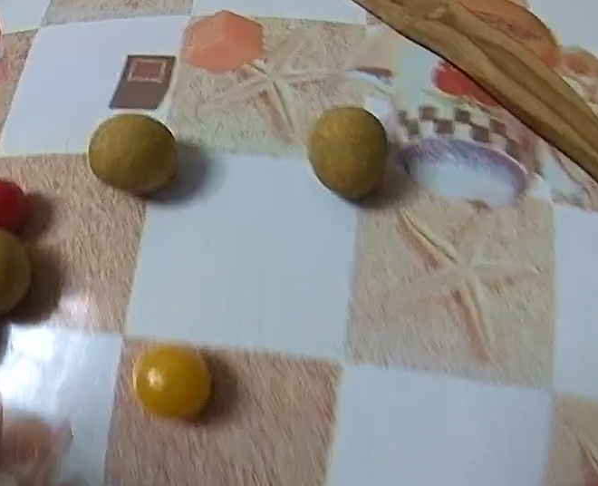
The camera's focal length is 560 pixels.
Operator: How much further from the lens than pixel (364, 140) is pixel (7, 111) in centimetres?
Robot: Approximately 3.5 centimetres.
Operator: How distant is pixel (364, 140) from pixel (111, 481) in centimetres?
Robot: About 12.5 centimetres apart.
Operator: What distance is pixel (306, 282) from the camera at in centimetres?
Robot: Its depth is about 16.8 centimetres.
Operator: Judging from the image, how far is pixel (306, 282) from pixel (90, 344) in centimetres?
Robot: Roughly 6.9 centimetres in a straight line.
